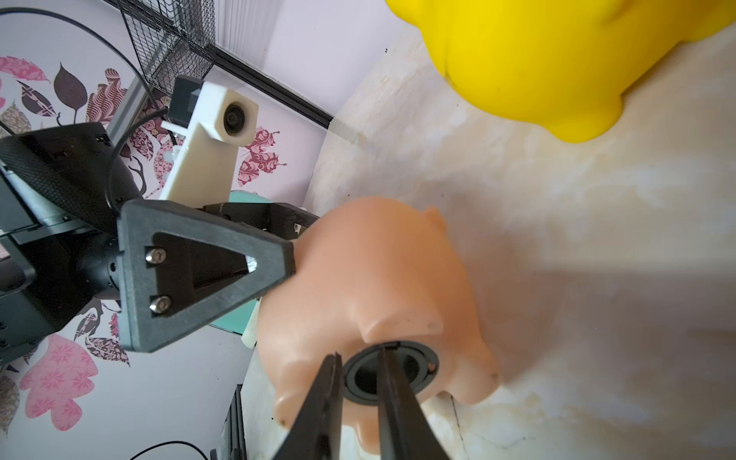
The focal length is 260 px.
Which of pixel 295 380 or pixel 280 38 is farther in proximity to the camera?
pixel 280 38

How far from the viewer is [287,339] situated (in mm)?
104

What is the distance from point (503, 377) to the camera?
0.125 meters

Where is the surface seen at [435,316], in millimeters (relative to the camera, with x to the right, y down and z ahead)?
(27, 32, 92)

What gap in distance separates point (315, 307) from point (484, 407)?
99 millimetres

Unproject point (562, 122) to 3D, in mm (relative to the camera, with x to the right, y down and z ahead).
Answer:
(99, -44, 124)

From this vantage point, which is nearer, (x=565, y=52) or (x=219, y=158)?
(x=565, y=52)

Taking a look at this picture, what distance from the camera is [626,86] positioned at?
0.355 feet

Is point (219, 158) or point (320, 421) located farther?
point (219, 158)

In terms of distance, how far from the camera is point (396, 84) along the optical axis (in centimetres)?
39.9

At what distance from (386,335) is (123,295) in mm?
126

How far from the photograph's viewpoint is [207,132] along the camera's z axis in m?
0.165

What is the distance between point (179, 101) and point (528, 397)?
0.811 ft

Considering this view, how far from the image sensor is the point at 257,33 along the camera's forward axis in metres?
0.616

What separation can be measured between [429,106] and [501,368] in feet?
0.778

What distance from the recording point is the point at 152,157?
61.8 cm

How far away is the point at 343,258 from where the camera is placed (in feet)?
0.358

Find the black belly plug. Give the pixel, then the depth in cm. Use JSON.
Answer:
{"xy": [425, 370], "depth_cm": 10.3}
